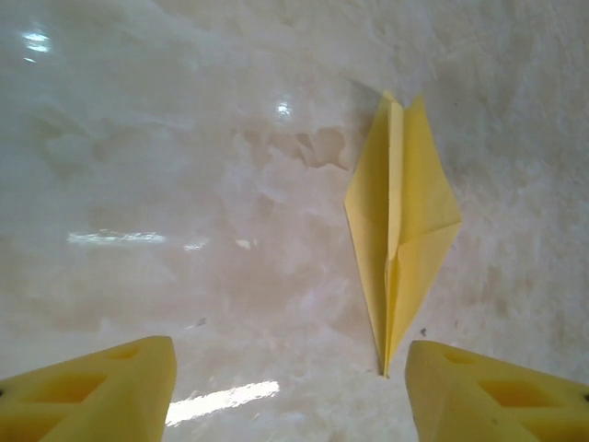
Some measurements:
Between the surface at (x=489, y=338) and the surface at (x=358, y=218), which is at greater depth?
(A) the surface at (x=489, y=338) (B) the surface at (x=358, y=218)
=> (A)
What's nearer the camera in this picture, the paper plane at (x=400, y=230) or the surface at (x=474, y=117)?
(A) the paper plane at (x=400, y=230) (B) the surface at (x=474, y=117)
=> (A)
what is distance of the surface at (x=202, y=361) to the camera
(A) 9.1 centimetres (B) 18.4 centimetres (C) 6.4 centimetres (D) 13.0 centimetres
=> (B)
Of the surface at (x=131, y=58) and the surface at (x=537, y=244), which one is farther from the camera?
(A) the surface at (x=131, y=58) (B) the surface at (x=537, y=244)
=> (B)
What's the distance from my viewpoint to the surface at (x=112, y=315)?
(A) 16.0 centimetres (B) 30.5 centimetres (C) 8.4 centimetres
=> (A)
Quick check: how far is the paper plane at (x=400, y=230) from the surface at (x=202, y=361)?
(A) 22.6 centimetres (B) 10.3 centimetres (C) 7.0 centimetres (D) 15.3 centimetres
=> (D)
